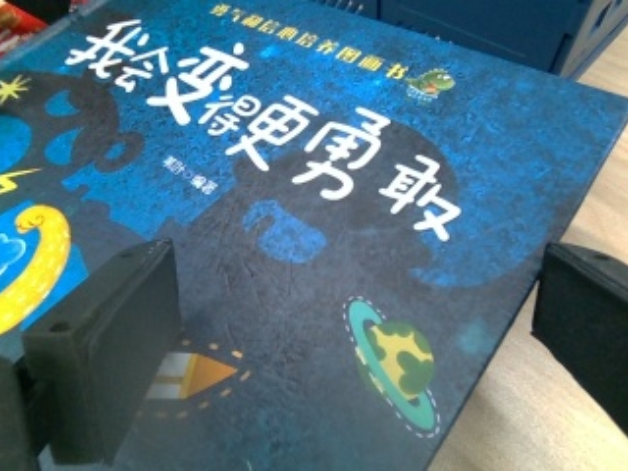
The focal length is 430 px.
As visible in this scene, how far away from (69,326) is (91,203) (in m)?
0.068

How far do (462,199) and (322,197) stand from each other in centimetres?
3.4

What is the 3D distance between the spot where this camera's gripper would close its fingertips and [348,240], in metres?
0.015

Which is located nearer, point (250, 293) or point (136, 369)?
point (136, 369)

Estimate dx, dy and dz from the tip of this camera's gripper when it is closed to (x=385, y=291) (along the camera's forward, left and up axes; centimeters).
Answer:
(-2.1, -0.6, -0.4)

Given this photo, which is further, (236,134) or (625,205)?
(625,205)

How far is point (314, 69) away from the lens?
5.80 inches

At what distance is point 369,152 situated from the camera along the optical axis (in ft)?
0.384

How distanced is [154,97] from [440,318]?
0.399ft

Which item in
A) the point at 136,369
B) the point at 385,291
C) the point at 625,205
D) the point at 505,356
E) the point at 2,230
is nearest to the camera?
the point at 136,369

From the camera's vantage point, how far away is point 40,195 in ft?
0.399

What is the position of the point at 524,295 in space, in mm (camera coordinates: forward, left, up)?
(88, -44, -12)

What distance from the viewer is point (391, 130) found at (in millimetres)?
122

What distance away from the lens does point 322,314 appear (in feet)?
0.296

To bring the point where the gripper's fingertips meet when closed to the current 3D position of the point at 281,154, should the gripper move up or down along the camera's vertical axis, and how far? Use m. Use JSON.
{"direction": "up", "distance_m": 0.031}

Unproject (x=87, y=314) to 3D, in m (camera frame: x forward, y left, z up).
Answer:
(0.061, 0.033, -0.011)

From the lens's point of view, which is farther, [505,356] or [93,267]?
[505,356]

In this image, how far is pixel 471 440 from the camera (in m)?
0.123

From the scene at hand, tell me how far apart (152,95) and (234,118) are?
37mm

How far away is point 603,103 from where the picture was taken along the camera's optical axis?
11.9 centimetres

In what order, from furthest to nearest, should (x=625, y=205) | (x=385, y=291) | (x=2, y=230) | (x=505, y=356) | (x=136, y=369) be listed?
1. (x=625, y=205)
2. (x=505, y=356)
3. (x=2, y=230)
4. (x=385, y=291)
5. (x=136, y=369)

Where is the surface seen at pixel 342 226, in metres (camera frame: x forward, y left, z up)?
(0.102, -0.007, 0.002)

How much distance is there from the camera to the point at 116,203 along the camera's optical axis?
0.378 feet

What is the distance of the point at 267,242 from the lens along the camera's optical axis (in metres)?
0.101

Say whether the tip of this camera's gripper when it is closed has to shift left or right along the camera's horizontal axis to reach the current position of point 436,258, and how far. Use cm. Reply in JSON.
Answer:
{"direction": "right", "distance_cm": 1.8}

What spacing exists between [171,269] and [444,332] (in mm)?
56

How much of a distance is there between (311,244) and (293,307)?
0.016 metres
